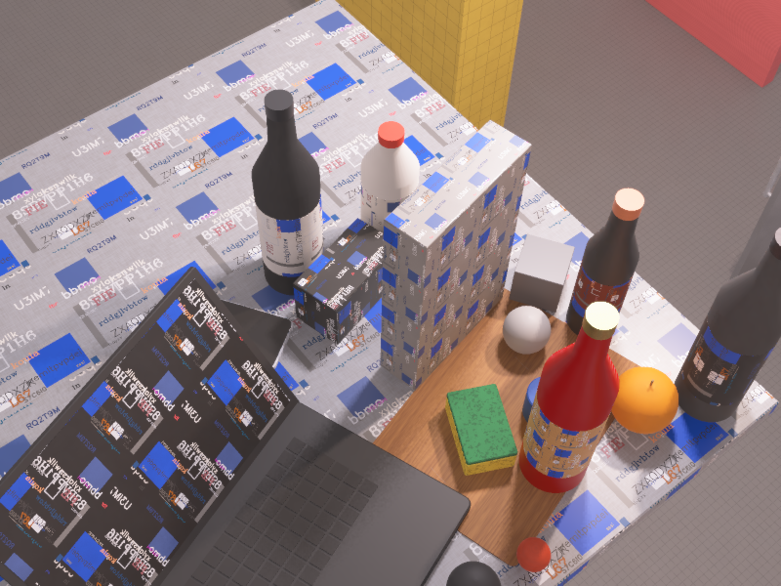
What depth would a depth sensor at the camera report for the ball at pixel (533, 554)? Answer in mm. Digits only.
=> 1097
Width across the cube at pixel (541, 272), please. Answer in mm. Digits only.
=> 60
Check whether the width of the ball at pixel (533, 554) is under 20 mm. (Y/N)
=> N
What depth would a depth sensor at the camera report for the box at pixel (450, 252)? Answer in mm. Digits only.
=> 1069
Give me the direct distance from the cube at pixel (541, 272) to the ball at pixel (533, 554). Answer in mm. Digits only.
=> 339
